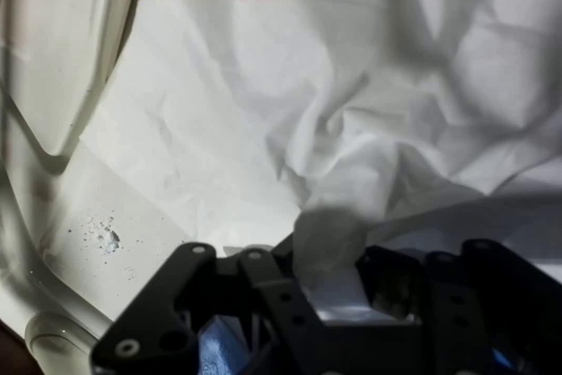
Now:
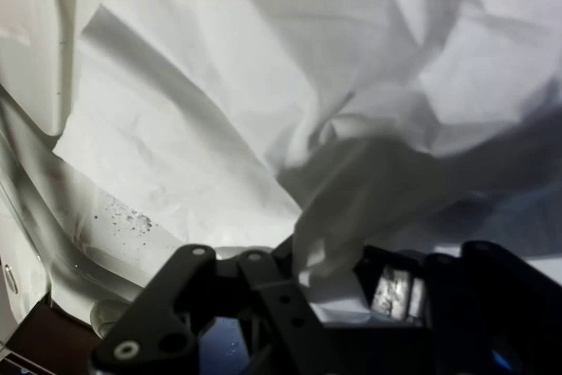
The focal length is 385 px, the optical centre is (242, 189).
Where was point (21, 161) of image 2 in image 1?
[9, 173]
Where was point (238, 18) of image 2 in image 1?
[226, 116]
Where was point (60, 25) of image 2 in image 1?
[94, 82]
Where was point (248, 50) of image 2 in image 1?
[228, 136]
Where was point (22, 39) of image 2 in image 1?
[54, 79]
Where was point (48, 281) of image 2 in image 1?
out of view
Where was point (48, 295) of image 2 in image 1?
out of view
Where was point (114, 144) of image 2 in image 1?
[109, 176]
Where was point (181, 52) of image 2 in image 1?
[181, 125]
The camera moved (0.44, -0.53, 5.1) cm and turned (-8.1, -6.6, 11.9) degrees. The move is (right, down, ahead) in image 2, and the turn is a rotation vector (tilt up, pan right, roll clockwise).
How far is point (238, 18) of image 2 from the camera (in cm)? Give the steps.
Same point in image 1: (226, 116)
Lens distortion: small
Corrected for the turn = (226, 116) rotated by (8.1, 6.6, -11.9) degrees = (249, 59)
Shift in y = 59 - 18 = 41 px
Pixels from centre = 59 - 189 = -130 px
Depth = (focal length · move down - pixels from centre · move ahead) / shift = (385 · (-0.53) - (-130) · 5.1) / 41 = (-204.05 - (-663)) / 41 = 458.95 / 41 = 11.2 cm
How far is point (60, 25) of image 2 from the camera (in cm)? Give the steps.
Same point in image 1: (94, 82)
Lens distortion: small
Corrected for the turn = (94, 82) rotated by (8.1, 6.6, -11.9) degrees = (113, 56)
Shift in x = 113 - 60 = 53 px
Pixels from centre = 113 - 242 = -129 px
Depth = (focal length · move right - pixels from centre · move ahead) / shift = (385 · 0.44 - (-129) · 5.1) / 53 = (169.4 - (-657.9)) / 53 = 827.3 / 53 = 15.6 cm
